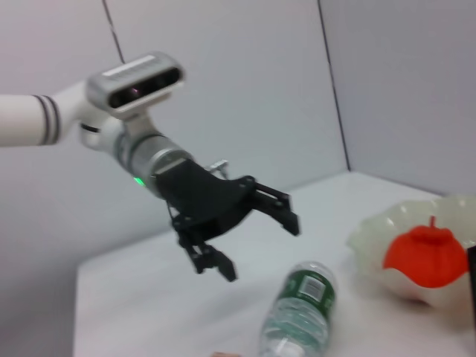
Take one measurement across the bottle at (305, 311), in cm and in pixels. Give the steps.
True size ≈ 5.6 cm
Edges: (272, 306), (329, 316)
Size in pixels = sqrt((329 - 272)^2 + (316 - 306)^2) = 58 px
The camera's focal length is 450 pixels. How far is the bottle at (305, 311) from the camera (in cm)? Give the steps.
Distance = focal length * true size / size in pixels = 450 * 5.6 / 58 = 43.4 cm
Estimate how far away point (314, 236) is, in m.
0.72
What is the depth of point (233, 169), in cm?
92.8
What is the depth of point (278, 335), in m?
0.41
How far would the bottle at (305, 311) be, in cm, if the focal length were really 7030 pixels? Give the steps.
Distance = focal length * true size / size in pixels = 7030 * 5.6 / 58 = 678.8 cm
